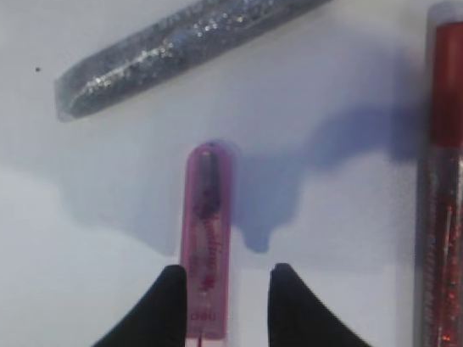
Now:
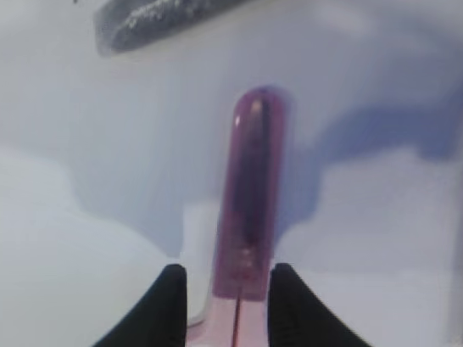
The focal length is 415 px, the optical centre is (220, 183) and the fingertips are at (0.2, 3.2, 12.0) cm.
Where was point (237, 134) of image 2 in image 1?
[190, 184]
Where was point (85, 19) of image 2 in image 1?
[47, 86]
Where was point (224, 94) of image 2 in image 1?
[176, 149]
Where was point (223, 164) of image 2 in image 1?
[180, 211]
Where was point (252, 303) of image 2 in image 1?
[212, 342]
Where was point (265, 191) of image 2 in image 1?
[219, 235]
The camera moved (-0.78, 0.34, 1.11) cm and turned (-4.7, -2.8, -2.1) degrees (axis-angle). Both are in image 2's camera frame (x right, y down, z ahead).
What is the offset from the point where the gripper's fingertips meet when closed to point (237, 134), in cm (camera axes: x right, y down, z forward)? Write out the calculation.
Match in image 1: (190, 184)
Lens distortion: small
With the camera's turn undone = (190, 184) rotated by (4.7, 2.8, 2.1) degrees = (211, 149)
Parallax in x = 211 − 237 = -26 px
Pixels from centre = 211 − 220 = -9 px
Depth = (focal length × move right − pixels from centre × move ahead) / parallax = (415 × (-0.78) − (-9) × 1.11) / (-26) = (-323.7 − (-9.99)) / (-26) = -313.71 / (-26) = 12.1 cm
Right of the camera = (x − centre x) × depth / focal length = (237 − 220) × 12.1 / 415 = 0.5 cm
Down from the camera = (y − centre y) × depth / focal length = (134 − 183) × 12.1 / 415 = -1.4 cm
Offset = (right, down, depth) − fingertips = (0.5, -1.4, 12.1) − (0.2, 3.2, 12.0) = (0.3, -4.6, 0.1) cm
Between the fingers? no
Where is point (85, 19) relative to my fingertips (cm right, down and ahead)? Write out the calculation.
Match in image 1: (47, 86)
Lens distortion: small
With the camera's turn undone = (47, 86) rotated by (4.7, 2.8, 2.1) degrees = (71, 46)
Parallax in y = 46 − 19 = 27 px
Pixels from centre = 46 − 183 = -137 px
Depth = (focal length × move down − pixels from centre × move ahead) / parallax = (415 × 0.34 − (-137) × 1.11) / 27 = (141.1 − (-152.07)) / 27 = 293.17 / 27 = 10.9 cm
Right of the camera = (x − centre x) × depth / focal length = (85 − 220) × 10.9 / 415 = -3.5 cm
Down from the camera = (y − centre y) × depth / focal length = (19 − 183) × 10.9 / 415 = -4.3 cm
Offset = (right, down, depth) − fingertips = (-3.5, -4.3, 10.9) − (0.2, 3.2, 12.0) = (-3.7, -7.5, -1.1) cm
Between the fingers? no
